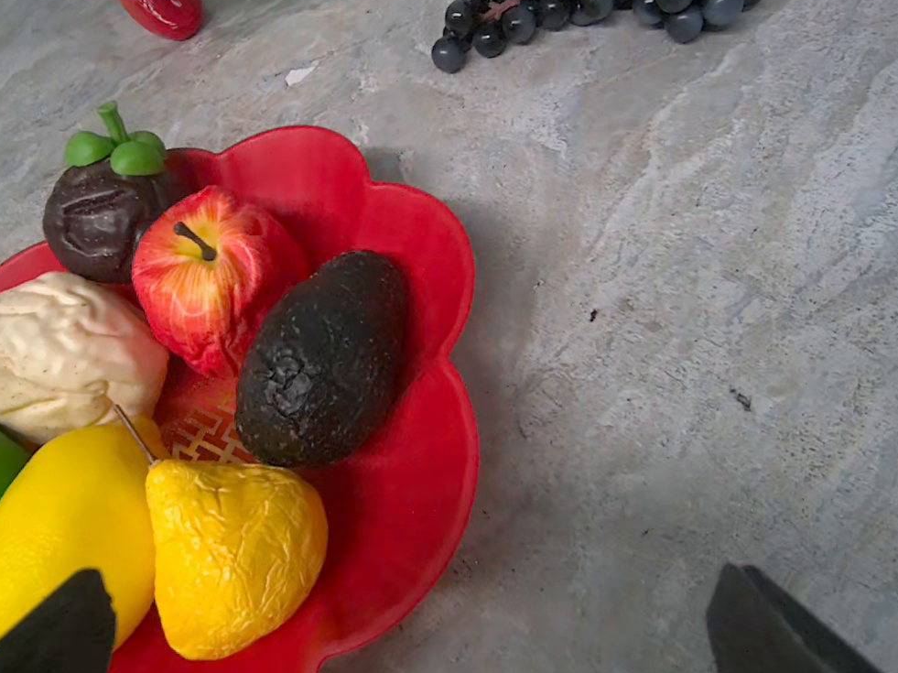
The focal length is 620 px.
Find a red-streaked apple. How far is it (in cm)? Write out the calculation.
Location: (216, 255)
Opposite edges: (162, 343), (258, 206)
Span in pixels = sqrt((258 - 162)^2 + (343 - 206)^2) = 167 px
True span: about 6.2 cm
Depth = focal length * true span / span in pixels = 620 * 6.2 / 167 = 23.0 cm
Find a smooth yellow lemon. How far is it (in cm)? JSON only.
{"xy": [70, 518], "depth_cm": 19.6}
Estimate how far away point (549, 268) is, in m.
0.270
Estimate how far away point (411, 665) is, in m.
0.201
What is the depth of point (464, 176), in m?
0.315
